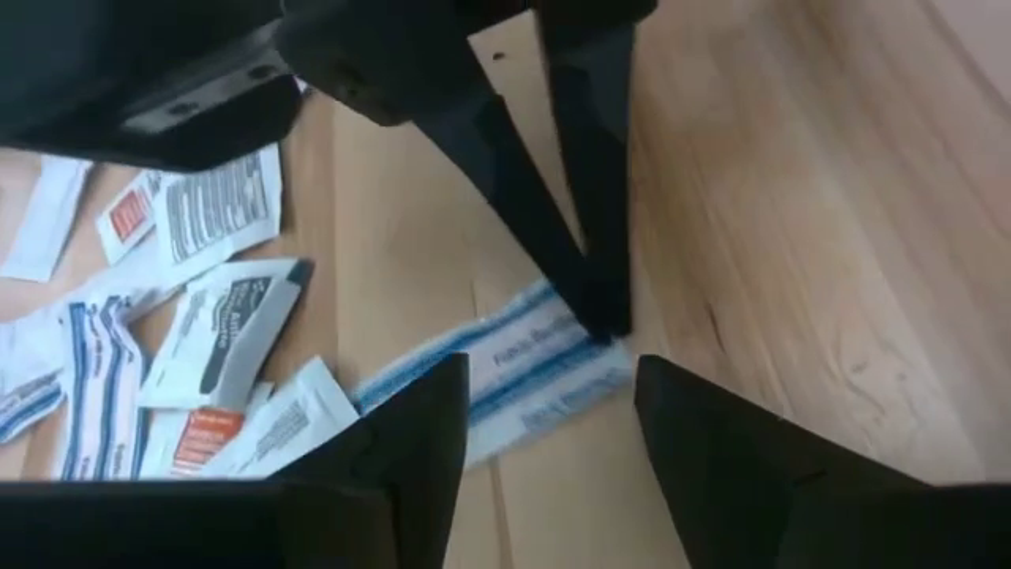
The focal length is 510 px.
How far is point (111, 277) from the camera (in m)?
0.193
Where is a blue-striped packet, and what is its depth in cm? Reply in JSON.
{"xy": [545, 372], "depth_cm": 12.1}
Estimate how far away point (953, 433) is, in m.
0.090
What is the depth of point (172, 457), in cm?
15.2
